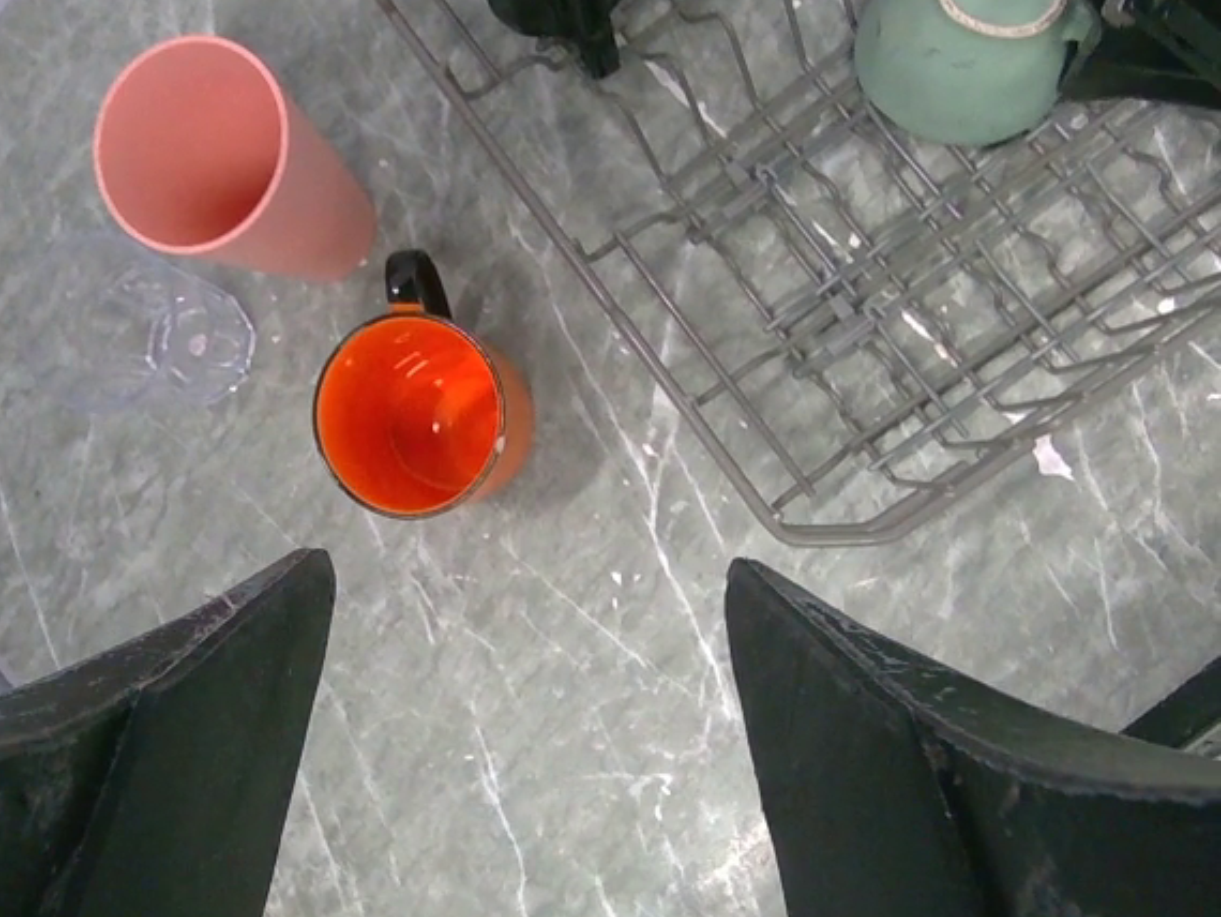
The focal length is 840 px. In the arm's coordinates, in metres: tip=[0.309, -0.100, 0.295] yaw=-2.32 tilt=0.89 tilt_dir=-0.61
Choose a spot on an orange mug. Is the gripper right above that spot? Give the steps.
Orange mug: pixel (418, 412)
Spot straight below the gripper: (639, 508)
Gap right in the picture ~ -0.116 m
Gap up in the picture ~ 0.051 m
Picture right, in the arm's axes = (cos(yaw), sin(yaw)) = (cos(-2.32), sin(-2.32)) = (-0.681, -0.732)
Picture up, in the arm's axes = (-sin(yaw), cos(yaw)) = (0.732, -0.681)
Move = gap right * picture right + gap up * picture up = -0.116 * (-0.681, -0.732) + 0.051 * (0.732, -0.681) = (0.116, 0.050) m
Goal = tip + move = (0.309, -0.100) + (0.116, 0.050) = (0.425, -0.050) m
Length of the move = sqrt(0.116**2 + 0.050**2) = 0.126 m
Lined up (within 0.02 m)? 0.126 >= 0.02, so no
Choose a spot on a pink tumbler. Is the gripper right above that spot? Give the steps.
Pink tumbler: pixel (215, 170)
Spot straight below the gripper: (639, 508)
Gap right in the picture ~ -0.197 m
Gap up in the picture ~ 0.164 m
Picture right, in the arm's axes = (cos(yaw), sin(yaw)) = (cos(-2.32), sin(-2.32)) = (-0.681, -0.732)
Picture up, in the arm's axes = (-sin(yaw), cos(yaw)) = (0.732, -0.681)
Move = gap right * picture right + gap up * picture up = -0.197 * (-0.681, -0.732) + 0.164 * (0.732, -0.681) = (0.254, 0.033) m
Goal = tip + move = (0.309, -0.100) + (0.254, 0.033) = (0.563, -0.067) m
Length of the move = sqrt(0.254**2 + 0.033**2) = 0.256 m
Lined up (within 0.02 m)? 0.256 >= 0.02, so no
